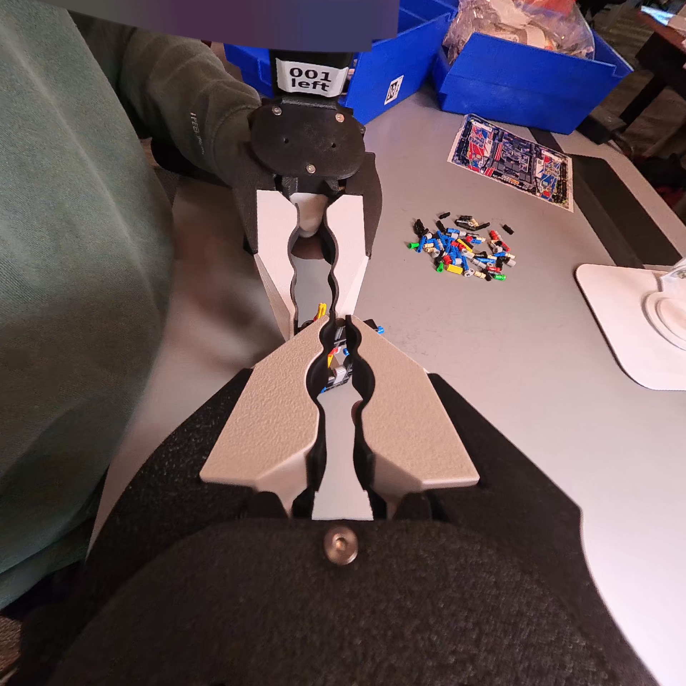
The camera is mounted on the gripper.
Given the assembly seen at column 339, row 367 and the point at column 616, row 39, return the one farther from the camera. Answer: It would be the point at column 616, row 39.
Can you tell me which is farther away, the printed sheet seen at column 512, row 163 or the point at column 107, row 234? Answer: The printed sheet seen at column 512, row 163 lies farther out.
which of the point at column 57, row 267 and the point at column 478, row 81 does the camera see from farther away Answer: I think the point at column 478, row 81.
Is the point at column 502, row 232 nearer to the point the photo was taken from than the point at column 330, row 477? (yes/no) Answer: No
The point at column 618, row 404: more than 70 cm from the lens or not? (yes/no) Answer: No
